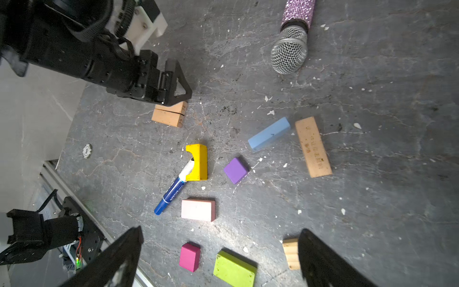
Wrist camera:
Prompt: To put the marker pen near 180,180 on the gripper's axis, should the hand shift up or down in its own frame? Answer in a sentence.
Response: In the tool frame, pointing straight at the marker pen near 180,180 requires the gripper to move down.

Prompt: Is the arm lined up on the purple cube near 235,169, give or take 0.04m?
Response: No.

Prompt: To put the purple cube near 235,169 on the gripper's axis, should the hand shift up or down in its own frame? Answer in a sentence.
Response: In the gripper frame, pointing straight at the purple cube near 235,169 requires the gripper to move down.

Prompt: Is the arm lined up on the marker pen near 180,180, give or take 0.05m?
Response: No.

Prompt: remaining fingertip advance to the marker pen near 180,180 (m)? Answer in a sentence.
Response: Only counting the approach direction, the marker pen near 180,180 is forward of the fingertip plane by 0.169m.

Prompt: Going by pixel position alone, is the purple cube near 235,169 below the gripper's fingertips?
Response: No.

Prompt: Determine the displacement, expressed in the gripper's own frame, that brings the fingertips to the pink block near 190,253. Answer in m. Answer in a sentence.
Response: The fingertips will meet the pink block near 190,253 after a gripper-frame move of 0.047m to the left, 0.183m down and 0.099m forward.

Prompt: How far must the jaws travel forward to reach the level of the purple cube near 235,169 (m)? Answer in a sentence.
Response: Only counting the approach direction, the purple cube near 235,169 is forward of the fingertip plane by 0.147m.

